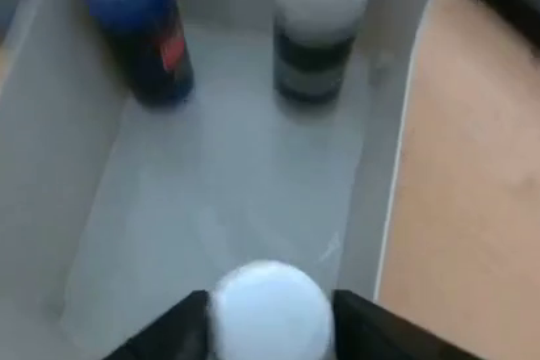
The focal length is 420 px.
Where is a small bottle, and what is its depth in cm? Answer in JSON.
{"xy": [139, 22], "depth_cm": 15.3}
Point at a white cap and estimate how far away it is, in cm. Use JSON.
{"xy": [271, 305], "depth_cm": 9.4}
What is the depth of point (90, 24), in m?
0.179
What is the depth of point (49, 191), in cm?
17.4
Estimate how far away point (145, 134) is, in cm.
21.8
